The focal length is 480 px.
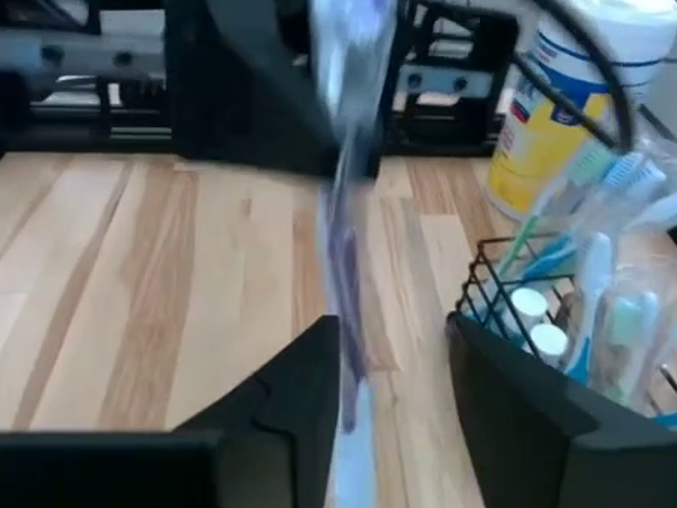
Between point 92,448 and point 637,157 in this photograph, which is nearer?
point 92,448

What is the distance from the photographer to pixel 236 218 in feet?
1.593

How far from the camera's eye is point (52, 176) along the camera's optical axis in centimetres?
51.3

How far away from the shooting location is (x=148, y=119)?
56.8cm

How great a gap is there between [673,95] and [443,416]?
328.5cm

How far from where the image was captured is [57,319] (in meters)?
0.391

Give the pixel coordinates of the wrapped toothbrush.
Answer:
(348, 206)

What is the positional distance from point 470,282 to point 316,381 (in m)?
0.299

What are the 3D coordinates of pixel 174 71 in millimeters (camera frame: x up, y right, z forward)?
(55, -49, 145)

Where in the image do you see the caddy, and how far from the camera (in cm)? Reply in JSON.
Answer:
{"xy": [528, 304], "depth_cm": 29.8}

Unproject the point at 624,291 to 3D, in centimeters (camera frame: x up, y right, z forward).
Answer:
(-1.5, 11.4, 18.8)

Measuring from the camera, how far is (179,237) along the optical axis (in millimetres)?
463

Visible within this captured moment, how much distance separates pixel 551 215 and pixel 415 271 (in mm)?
162

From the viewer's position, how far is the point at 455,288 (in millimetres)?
437

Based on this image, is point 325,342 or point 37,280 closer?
point 325,342

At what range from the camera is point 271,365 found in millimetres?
79

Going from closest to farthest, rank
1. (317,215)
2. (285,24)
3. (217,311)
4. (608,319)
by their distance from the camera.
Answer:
(285,24) → (608,319) → (217,311) → (317,215)

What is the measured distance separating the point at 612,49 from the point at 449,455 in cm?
33.2

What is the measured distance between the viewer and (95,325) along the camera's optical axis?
15.30 inches
